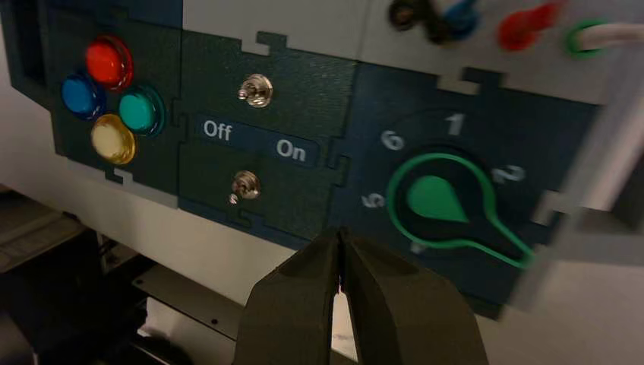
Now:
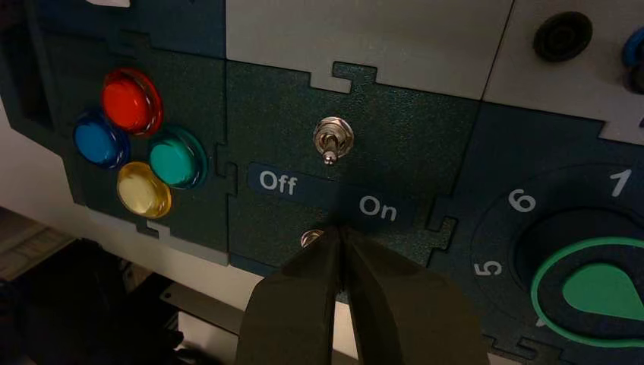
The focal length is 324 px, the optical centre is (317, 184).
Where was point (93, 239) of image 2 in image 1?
[70, 211]
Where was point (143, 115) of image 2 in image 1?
[118, 74]
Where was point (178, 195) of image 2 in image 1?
[140, 142]
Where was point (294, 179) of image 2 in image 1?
[229, 127]
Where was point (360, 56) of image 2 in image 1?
[275, 27]
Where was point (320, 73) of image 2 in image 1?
[248, 40]
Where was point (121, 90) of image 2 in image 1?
[102, 53]
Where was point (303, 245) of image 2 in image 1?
[235, 184]
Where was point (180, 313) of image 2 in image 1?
[149, 299]
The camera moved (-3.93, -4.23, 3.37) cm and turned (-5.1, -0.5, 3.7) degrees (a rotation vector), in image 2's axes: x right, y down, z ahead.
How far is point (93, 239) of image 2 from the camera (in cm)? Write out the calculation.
In image 1: (70, 211)
Lens distortion: small
Without the rotation = (70, 211) rotated by (5.1, 0.5, -3.7) degrees = (77, 198)
Shift in y = 198 − 239 = -41 px
Pixels from centre = 198 − 184 = 14 px
Depth = (focal length × move down − pixels from centre × move ahead) / shift = (324 × (-4.23) − 14 × 3.37) / (-41) = (-1370.52 − 47.18) / (-41) = -1417.7 / (-41) = 34.6 cm
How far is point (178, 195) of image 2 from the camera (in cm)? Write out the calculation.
In image 1: (140, 142)
Lens distortion: small
Without the rotation = (140, 142) rotated by (5.1, 0.5, -3.7) degrees = (138, 124)
Shift in y = 124 − 195 = -71 px
Pixels from centre = 124 − 184 = -60 px
Depth = (focal length × move down − pixels from centre × move ahead) / shift = (324 × (-4.23) − (-60) × 3.37) / (-71) = (-1370.52 − (-202.2)) / (-71) = -1168.32 / (-71) = 16.5 cm
